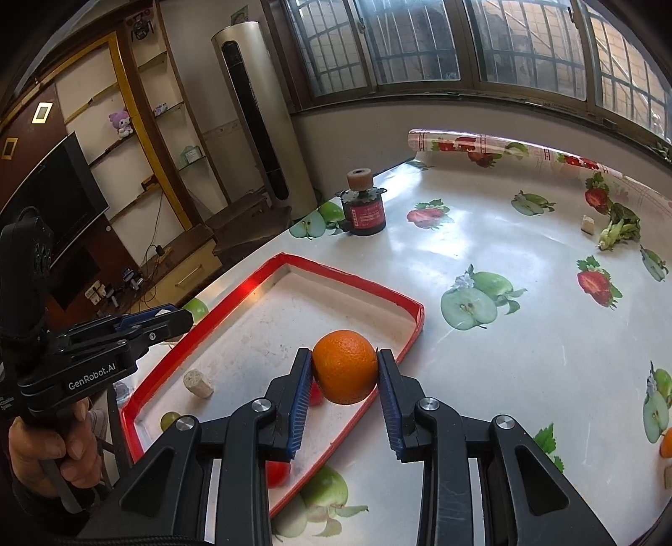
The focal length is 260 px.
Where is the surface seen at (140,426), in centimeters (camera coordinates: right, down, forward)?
(-24.0, 16.3, 20.3)

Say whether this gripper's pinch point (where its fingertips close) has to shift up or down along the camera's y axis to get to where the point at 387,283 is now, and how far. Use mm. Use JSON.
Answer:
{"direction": "up", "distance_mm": 43}

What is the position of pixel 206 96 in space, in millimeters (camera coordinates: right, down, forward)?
(-1076, -1514, 1395)

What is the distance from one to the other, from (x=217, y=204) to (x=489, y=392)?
7.152 feet

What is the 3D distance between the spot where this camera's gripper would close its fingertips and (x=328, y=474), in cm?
10.9

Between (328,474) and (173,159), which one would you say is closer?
(328,474)

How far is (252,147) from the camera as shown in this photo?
1638 mm

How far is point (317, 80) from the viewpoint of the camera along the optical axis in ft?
5.201

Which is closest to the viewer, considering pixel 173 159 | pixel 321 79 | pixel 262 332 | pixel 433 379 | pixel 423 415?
pixel 423 415

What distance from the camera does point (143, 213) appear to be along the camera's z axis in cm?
147.1

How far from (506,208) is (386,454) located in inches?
15.20

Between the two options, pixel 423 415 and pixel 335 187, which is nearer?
pixel 423 415

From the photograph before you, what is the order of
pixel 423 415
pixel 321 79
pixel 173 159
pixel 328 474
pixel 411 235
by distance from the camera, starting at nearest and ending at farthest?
pixel 423 415
pixel 328 474
pixel 411 235
pixel 173 159
pixel 321 79

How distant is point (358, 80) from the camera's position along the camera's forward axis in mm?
1388

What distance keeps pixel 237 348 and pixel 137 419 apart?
170 millimetres

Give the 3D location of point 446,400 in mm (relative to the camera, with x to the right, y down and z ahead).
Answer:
(83, 89, 181)

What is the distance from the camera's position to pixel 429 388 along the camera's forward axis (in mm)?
193

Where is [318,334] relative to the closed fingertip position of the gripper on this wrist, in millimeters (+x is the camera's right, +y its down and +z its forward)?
(-26, 9, 128)

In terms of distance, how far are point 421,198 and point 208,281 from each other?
1.661 meters

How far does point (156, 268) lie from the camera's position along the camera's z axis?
4.903ft

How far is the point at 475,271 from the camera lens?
26.9 cm

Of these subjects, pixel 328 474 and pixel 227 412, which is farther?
pixel 227 412

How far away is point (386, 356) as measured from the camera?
0.109m

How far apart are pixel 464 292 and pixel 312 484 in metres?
0.232

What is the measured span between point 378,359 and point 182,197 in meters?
2.067

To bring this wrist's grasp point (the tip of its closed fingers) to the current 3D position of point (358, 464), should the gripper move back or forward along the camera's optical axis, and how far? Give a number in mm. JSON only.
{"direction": "forward", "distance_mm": 33}

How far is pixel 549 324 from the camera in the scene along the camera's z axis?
195mm
